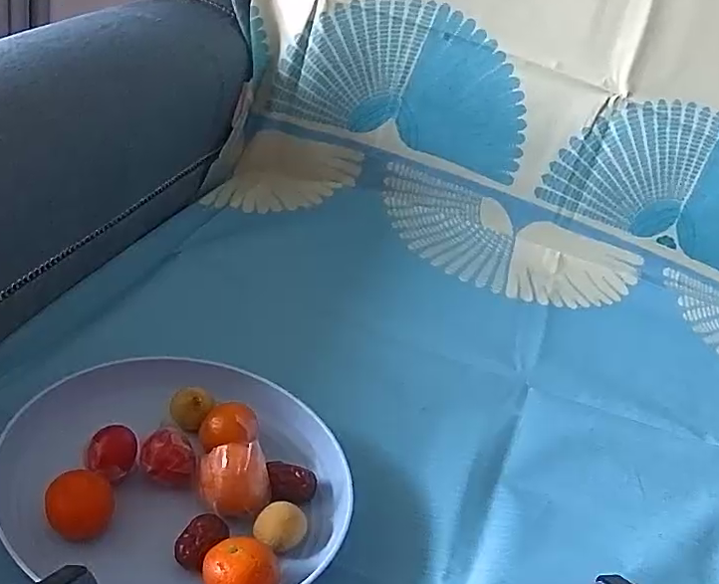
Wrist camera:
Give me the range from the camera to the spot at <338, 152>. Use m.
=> 0.773 metres
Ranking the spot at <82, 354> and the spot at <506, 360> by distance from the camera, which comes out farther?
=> the spot at <506, 360>
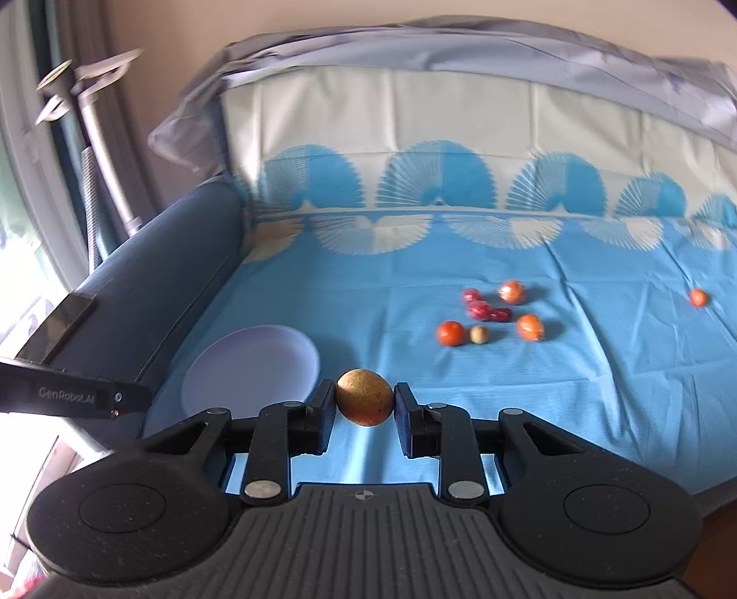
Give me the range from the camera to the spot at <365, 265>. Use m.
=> 0.659 metres
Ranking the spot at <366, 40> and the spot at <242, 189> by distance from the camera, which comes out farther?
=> the spot at <242, 189>
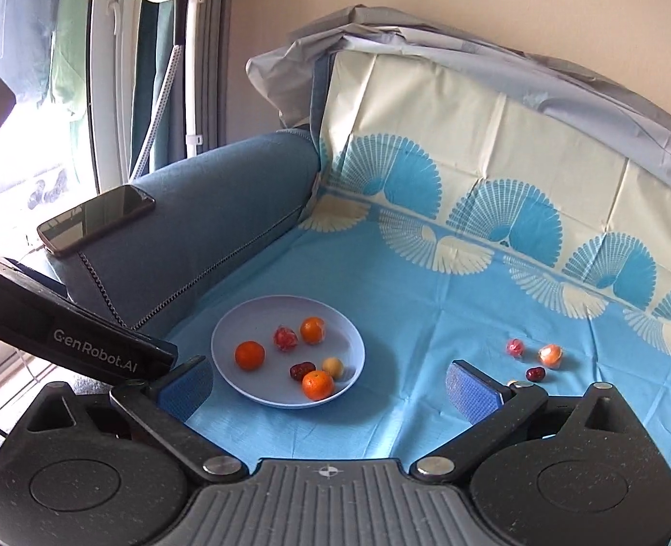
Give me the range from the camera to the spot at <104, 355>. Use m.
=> 0.107 metres
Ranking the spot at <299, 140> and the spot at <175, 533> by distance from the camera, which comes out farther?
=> the spot at <299, 140>
